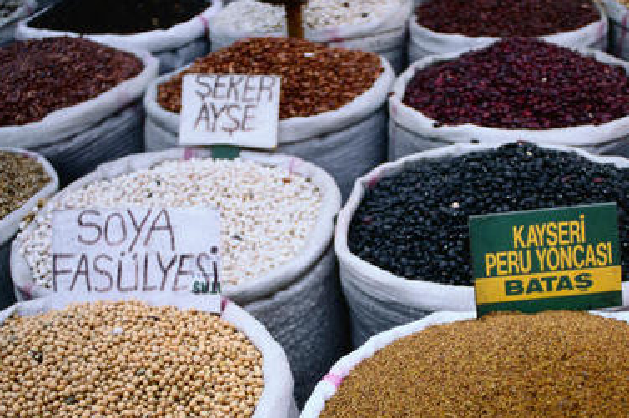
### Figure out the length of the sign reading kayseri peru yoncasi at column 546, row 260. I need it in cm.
17.9 centimetres

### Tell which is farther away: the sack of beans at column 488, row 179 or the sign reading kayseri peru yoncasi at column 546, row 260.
the sack of beans

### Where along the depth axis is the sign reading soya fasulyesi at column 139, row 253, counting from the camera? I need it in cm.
115.7 centimetres

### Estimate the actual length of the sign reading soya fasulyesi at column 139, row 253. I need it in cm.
21.6 centimetres

